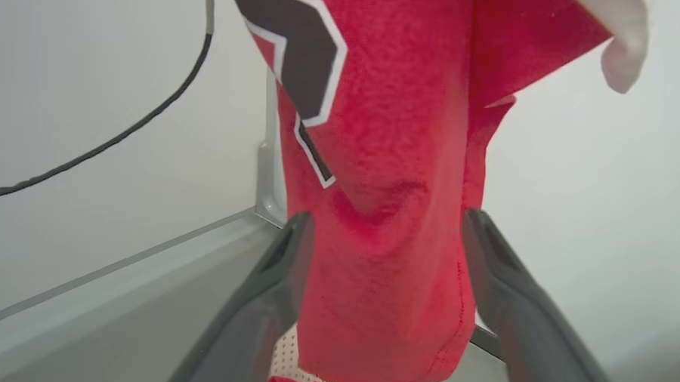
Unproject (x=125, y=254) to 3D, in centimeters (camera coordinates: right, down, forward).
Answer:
(-39.6, 11.9, 71.4)

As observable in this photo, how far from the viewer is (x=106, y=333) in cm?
68.3

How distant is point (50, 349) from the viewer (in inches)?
25.30

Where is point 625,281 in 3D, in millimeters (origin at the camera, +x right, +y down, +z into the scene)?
(427, 134, 513)

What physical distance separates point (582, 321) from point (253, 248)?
0.704 meters

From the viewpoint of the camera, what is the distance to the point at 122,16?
580 mm

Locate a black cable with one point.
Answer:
(75,161)

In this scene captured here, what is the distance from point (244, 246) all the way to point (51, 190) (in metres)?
0.422

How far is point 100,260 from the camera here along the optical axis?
680 millimetres

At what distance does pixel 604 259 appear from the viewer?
0.523 meters

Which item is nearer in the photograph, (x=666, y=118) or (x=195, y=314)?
(x=666, y=118)

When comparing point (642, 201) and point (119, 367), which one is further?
point (119, 367)

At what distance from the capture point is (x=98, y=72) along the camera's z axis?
58.6cm

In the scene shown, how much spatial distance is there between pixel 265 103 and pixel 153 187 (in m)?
0.290

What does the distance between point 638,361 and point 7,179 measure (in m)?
0.991

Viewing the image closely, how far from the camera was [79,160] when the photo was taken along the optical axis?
23.74 inches

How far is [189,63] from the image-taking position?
67.3 centimetres

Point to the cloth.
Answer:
(384, 127)

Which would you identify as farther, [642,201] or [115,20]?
[115,20]
